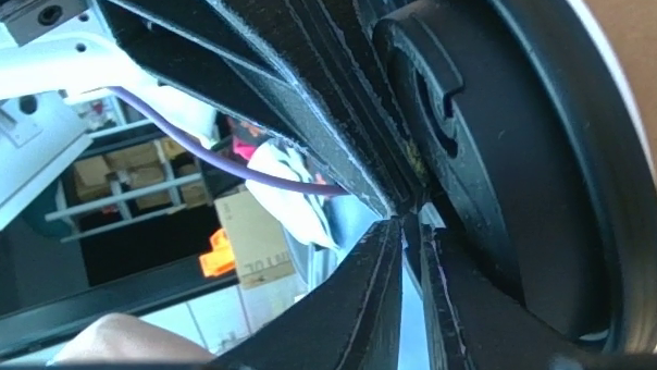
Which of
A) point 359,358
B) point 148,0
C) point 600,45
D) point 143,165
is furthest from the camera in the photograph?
point 143,165

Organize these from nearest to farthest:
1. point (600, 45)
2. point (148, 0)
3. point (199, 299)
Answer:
point (600, 45), point (148, 0), point (199, 299)

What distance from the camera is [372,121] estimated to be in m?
0.14

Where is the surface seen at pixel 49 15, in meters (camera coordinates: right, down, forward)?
(-0.062, -0.039, 0.167)

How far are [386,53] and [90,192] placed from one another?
471.2 cm

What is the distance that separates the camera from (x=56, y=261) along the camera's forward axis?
4552mm

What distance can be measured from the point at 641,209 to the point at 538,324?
28 mm

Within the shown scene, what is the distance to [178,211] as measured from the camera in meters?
4.64

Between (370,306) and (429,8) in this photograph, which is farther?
(429,8)

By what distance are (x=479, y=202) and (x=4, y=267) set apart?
4.86 metres

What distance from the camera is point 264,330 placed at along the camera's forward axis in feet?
0.30

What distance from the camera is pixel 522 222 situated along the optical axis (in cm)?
10.2

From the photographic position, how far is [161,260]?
4.56 meters

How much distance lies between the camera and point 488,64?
10.6cm

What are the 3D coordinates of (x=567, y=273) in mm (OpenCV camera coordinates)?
(37, 14, 104)

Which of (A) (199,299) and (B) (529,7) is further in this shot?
(A) (199,299)

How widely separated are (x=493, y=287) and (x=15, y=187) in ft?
3.10

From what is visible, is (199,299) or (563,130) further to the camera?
(199,299)

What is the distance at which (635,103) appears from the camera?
9.8 centimetres

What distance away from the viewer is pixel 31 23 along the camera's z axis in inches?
6.49

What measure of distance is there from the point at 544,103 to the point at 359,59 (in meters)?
0.04

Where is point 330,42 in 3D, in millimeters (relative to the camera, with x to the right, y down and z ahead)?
(1, -27, 134)
